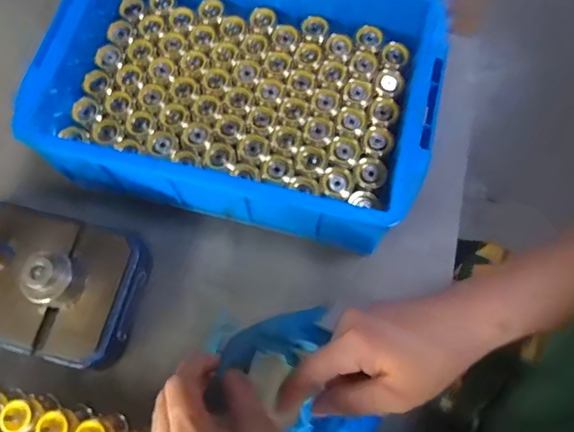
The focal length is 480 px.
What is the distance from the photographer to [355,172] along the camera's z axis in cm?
43.3

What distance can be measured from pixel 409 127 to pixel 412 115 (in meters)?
0.013

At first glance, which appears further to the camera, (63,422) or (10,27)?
(10,27)

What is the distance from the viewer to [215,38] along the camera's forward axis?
19.23 inches

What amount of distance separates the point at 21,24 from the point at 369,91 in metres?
0.401

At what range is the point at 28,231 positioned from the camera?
1.448ft

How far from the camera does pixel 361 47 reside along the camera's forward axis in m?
0.478

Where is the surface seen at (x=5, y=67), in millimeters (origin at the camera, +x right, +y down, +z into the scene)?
(-327, -173, 537)

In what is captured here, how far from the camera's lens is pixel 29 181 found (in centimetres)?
49.1

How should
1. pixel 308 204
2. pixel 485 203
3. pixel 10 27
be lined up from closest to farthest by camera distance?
pixel 308 204
pixel 10 27
pixel 485 203

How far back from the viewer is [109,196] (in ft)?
1.582

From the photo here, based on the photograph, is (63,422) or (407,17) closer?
(63,422)

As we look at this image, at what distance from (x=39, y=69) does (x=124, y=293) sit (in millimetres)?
217

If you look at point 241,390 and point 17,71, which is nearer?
point 241,390

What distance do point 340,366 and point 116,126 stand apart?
12.13 inches

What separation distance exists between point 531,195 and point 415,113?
825 mm

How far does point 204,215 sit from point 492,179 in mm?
851

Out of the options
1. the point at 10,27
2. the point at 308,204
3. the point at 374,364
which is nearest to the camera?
the point at 374,364

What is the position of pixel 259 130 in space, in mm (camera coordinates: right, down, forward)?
(-27, -82, 452)

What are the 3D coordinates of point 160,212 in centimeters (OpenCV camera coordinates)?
(-12.9, -0.4, 47.9)

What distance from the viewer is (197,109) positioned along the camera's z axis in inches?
17.82

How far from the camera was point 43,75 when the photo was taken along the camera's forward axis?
426 mm

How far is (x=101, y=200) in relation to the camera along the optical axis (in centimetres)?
48.3
